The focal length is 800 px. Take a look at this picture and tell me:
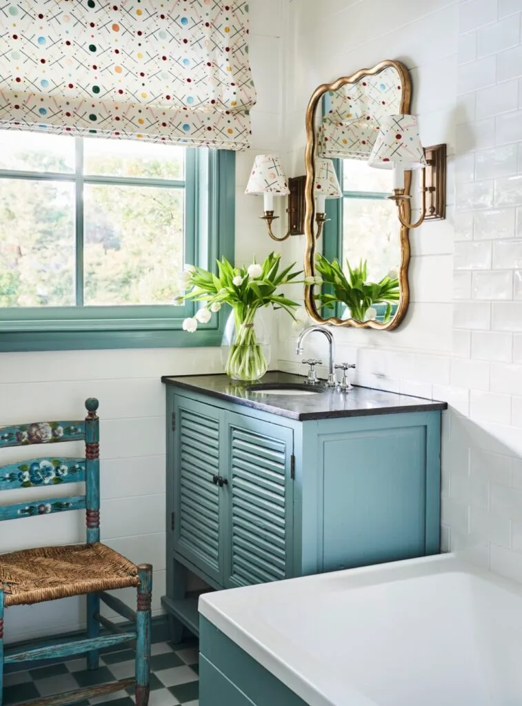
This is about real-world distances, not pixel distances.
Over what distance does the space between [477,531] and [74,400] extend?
156 cm

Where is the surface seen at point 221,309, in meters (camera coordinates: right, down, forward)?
(-0.17, -0.18, 3.30)

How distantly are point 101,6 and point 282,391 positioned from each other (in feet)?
5.10

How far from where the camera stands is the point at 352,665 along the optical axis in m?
1.97

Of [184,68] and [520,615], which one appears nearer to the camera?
[520,615]

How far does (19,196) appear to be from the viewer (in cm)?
302

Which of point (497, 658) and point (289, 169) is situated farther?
point (289, 169)

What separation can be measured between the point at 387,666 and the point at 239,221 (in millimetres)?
1912

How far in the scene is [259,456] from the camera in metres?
2.54

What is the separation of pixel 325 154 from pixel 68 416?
1395 mm

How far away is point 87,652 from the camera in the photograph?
291 cm

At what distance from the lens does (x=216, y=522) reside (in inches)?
112

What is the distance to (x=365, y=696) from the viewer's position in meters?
1.55

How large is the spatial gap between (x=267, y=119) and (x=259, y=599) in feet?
6.84

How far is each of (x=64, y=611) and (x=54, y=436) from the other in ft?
2.37

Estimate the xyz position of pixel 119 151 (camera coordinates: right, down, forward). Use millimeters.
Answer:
(-560, -799, 3170)

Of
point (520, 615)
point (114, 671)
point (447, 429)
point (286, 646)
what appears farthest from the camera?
point (114, 671)

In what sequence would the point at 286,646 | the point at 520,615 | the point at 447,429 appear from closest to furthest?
1. the point at 286,646
2. the point at 520,615
3. the point at 447,429

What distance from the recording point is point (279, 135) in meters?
3.38

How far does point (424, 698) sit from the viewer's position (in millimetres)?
1976

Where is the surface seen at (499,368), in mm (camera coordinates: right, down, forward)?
(672, 44, 2256)

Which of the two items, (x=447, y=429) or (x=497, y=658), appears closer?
(x=497, y=658)

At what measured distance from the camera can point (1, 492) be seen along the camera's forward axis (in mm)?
2939
